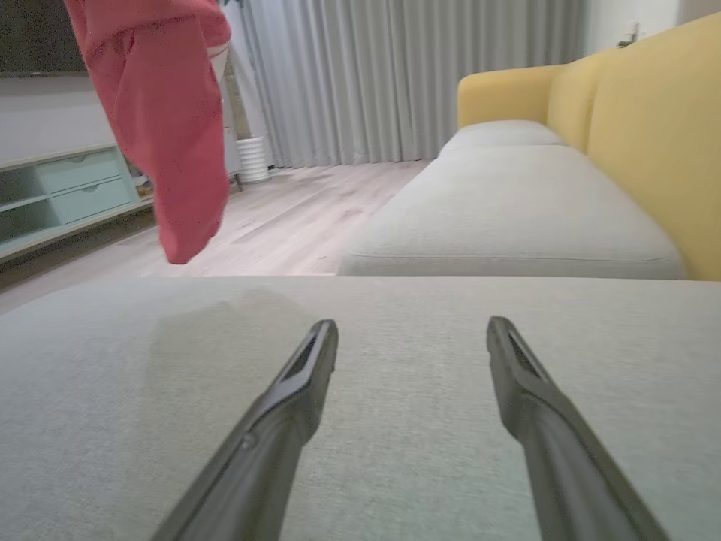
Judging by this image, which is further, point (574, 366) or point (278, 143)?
point (278, 143)

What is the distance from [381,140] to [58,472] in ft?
12.357

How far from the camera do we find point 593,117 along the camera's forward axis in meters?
1.276

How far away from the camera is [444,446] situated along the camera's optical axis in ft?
0.637

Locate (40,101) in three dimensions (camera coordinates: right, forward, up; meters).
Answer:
(-1.701, 2.171, 0.896)

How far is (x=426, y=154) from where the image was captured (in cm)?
361.1

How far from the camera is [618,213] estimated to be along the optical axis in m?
0.605

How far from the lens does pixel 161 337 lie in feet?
1.187

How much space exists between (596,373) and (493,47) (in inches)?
142.10

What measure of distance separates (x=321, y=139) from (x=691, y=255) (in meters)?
3.722

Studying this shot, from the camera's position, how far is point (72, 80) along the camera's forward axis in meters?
2.322

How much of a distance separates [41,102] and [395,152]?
2572 millimetres

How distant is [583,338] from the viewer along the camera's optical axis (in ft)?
0.857

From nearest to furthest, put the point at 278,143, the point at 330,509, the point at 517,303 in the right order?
the point at 330,509 < the point at 517,303 < the point at 278,143

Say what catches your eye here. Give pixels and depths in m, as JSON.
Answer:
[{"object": "yellow backrest", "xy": [713, 150], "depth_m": 0.499}]

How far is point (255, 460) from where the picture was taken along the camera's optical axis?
0.064 metres

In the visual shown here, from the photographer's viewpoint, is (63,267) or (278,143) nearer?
(63,267)

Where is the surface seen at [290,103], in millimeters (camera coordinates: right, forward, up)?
(-677, 3873, 1638)
